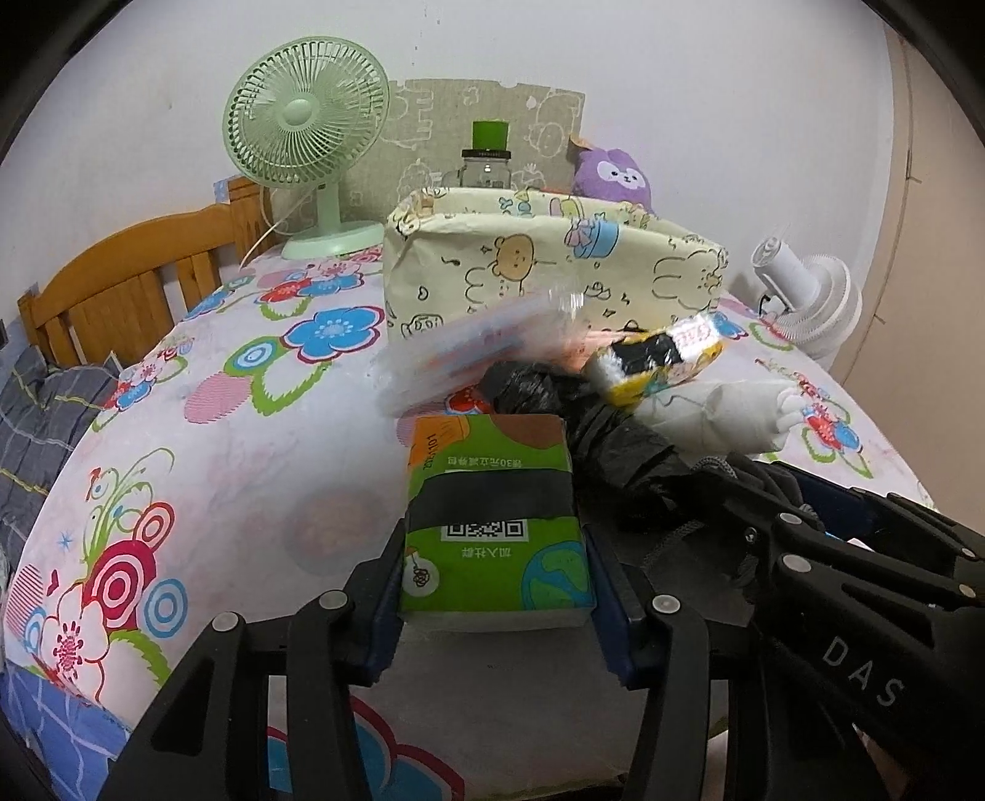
> Tell me the coordinates of the green lid in the camera's frame of reference, where the axes are x right, y down, z forward, in cm.
[-0.8, -41.5, 41.2]
> xyz of the green desk fan relative to the camera, in cm, axes x right, y down, z forward.
[-21.1, -34.9, 30.1]
> so where's the green tissue pack relative to the camera? x, y, z please, in cm, axes x right, y down, z forward.
[-0.1, 3.1, 9.7]
